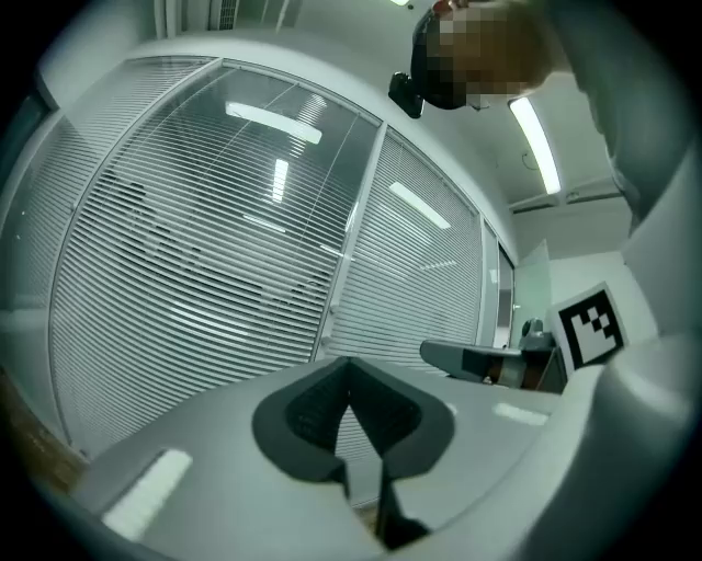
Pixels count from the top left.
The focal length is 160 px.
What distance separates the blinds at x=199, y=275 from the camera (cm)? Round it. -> 39 cm
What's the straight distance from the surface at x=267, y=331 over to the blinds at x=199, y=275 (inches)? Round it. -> 11 in
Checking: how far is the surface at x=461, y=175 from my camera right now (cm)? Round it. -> 117 cm
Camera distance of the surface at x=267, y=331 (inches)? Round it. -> 18 in
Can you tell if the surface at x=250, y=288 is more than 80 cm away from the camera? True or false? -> False
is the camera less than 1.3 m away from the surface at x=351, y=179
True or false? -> True
